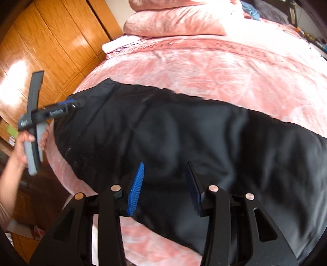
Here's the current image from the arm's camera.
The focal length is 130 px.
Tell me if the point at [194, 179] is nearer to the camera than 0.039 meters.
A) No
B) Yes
A)
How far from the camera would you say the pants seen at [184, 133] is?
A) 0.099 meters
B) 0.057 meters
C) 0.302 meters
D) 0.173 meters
D)
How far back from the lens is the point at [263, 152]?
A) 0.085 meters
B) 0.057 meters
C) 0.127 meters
C)
